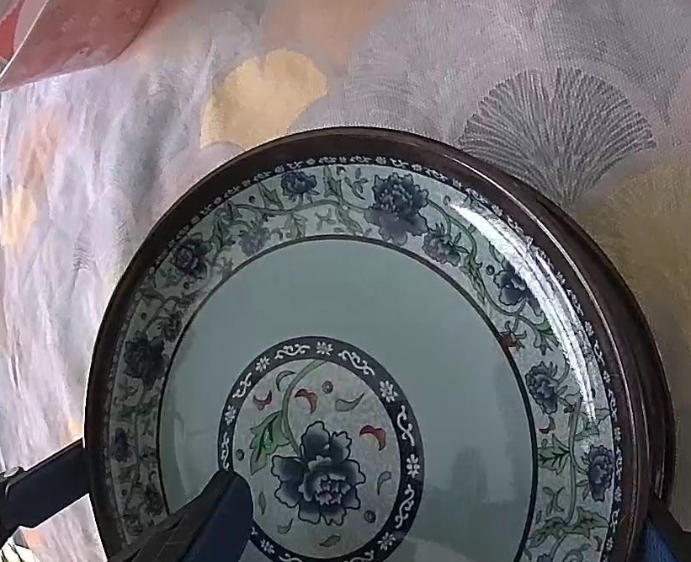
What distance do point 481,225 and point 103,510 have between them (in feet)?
0.49

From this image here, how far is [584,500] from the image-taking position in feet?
0.33

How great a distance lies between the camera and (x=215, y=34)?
204mm

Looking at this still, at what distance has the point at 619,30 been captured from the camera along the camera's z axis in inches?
4.72

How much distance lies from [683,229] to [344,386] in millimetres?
99

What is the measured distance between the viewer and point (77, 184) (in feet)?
0.90

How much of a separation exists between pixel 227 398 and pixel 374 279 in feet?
0.19

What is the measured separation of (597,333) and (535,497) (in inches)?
1.66

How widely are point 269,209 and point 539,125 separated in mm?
79

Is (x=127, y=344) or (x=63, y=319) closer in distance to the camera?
(x=127, y=344)

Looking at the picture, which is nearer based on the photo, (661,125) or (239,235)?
(661,125)

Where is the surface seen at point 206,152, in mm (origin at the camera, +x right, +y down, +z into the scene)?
(-59, -54, 209)

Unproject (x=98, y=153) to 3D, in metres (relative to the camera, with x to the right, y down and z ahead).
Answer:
(-0.138, -0.072, 0.260)

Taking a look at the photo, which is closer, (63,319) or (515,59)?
(515,59)

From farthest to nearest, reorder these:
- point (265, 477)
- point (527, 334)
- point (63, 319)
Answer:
point (63, 319)
point (265, 477)
point (527, 334)

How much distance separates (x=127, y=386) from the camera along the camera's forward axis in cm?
16.0

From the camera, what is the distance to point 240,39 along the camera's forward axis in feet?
0.65

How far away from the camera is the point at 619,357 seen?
92 mm

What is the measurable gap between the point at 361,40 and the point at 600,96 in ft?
0.28

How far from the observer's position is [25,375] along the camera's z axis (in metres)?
0.32

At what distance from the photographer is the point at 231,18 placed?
0.20 metres

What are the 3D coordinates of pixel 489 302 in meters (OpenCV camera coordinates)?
(0.033, 0.005, 0.116)

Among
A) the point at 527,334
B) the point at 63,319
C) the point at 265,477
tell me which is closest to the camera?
the point at 527,334
